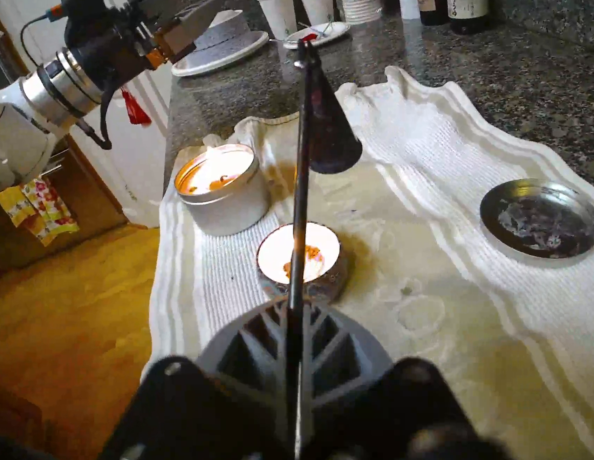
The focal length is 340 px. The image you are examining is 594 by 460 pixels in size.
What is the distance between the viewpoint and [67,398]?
125.1 centimetres

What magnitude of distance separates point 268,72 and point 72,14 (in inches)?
16.25

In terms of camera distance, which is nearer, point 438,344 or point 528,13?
point 438,344

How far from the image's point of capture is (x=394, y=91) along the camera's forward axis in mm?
424

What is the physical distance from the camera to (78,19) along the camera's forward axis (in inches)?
11.45

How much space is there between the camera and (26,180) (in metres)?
0.359

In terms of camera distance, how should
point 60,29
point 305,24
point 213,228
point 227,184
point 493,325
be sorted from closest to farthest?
point 493,325 → point 227,184 → point 213,228 → point 305,24 → point 60,29

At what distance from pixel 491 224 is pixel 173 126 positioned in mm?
527

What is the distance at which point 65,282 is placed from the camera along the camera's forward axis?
1800 mm

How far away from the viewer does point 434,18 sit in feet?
1.940

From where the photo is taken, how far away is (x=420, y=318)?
201 millimetres

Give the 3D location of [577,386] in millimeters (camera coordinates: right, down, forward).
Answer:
(144, 82, 153)

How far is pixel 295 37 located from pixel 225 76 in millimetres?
192

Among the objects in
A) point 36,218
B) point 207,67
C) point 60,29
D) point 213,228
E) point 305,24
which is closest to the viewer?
point 213,228

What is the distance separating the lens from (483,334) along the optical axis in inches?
7.39

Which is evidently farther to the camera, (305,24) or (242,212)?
(305,24)

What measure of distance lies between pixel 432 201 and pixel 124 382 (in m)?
1.398

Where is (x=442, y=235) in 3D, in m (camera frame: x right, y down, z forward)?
(0.107, 0.005, 0.247)

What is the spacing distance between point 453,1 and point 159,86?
0.938 m

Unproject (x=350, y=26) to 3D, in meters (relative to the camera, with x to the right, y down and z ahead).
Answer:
(0.115, -0.434, 0.682)

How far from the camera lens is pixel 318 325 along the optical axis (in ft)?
0.335

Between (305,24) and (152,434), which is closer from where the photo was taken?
(152,434)

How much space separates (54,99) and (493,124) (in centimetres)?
46.6
